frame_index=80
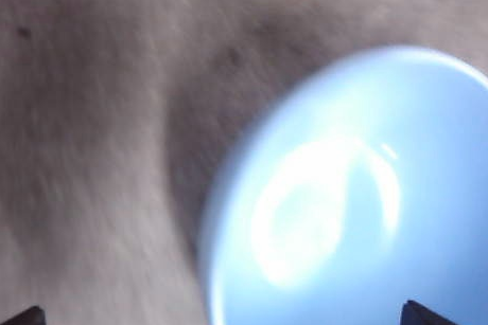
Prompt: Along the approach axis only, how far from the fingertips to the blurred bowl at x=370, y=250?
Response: 9.2 centimetres

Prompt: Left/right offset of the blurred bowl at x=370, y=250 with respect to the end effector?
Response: right: 6.5 centimetres

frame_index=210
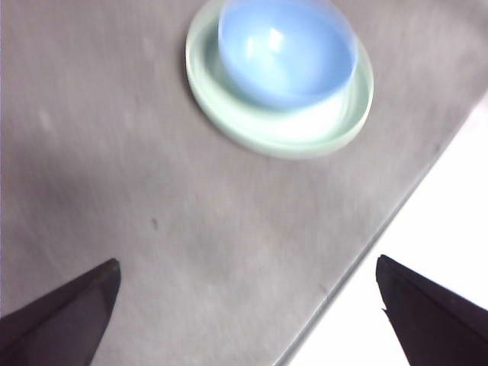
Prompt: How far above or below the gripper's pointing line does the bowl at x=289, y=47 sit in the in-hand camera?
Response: up: 7.7 centimetres

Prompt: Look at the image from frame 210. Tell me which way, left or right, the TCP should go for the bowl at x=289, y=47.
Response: right

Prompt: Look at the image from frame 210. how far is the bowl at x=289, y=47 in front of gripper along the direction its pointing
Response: 30.4 centimetres

